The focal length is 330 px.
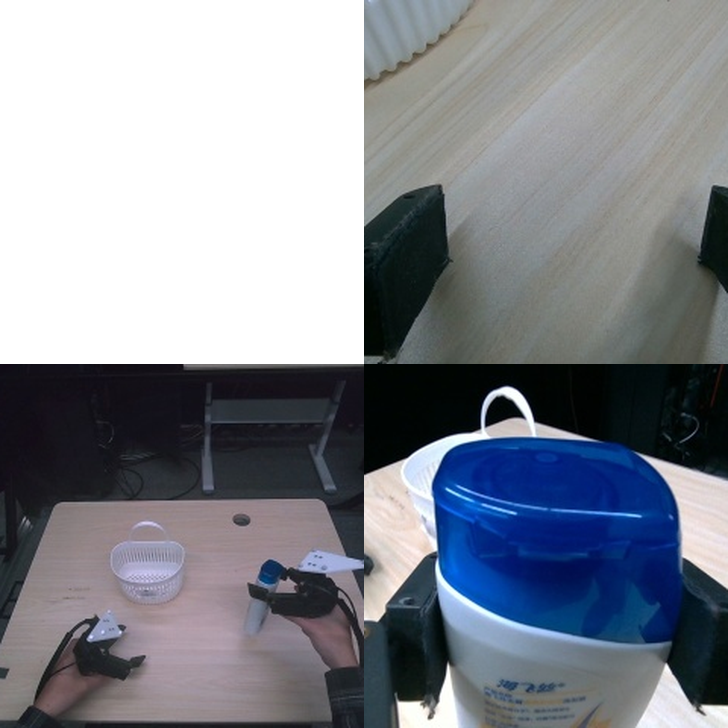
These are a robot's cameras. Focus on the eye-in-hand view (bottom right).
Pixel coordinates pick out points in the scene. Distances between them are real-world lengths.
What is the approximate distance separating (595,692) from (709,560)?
31.2 centimetres

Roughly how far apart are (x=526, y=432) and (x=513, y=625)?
610 mm

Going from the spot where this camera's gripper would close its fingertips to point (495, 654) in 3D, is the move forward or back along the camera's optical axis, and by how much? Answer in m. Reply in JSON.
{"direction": "back", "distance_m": 0.044}

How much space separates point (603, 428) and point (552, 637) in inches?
59.71

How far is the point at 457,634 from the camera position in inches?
2.87

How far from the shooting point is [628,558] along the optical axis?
0.206ft

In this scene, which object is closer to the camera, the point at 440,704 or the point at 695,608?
the point at 695,608

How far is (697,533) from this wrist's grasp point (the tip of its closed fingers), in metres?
0.315

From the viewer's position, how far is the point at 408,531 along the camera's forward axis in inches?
16.14

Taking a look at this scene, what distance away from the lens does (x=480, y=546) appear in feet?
0.202

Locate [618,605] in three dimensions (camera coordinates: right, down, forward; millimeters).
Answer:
(14, 12, 66)

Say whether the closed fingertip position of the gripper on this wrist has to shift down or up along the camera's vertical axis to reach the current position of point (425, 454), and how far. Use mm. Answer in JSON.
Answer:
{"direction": "up", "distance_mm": 108}

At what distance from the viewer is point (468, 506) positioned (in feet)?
0.199

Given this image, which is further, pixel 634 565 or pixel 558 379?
pixel 558 379

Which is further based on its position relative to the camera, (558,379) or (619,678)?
(558,379)

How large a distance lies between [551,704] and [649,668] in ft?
0.080

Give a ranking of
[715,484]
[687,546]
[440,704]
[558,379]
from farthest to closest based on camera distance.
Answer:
1. [558,379]
2. [715,484]
3. [687,546]
4. [440,704]

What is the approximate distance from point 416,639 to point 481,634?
0.046 ft

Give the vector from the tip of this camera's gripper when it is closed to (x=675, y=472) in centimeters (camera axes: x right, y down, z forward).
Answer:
(18.3, -11.1, 36.8)

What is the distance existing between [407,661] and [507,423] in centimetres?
67.0

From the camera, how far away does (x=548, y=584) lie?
6.2 cm

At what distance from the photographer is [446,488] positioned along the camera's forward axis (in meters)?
0.064

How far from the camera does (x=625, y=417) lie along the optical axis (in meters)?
1.369

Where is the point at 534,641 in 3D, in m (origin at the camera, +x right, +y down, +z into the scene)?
(-0.002, 0.019, 0.066)

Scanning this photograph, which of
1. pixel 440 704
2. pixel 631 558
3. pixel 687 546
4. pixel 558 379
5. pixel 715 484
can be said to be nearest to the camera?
pixel 631 558

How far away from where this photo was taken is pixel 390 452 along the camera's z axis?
3.221 ft

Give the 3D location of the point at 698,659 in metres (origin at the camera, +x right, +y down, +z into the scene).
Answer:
(0.034, 0.025, 0.076)
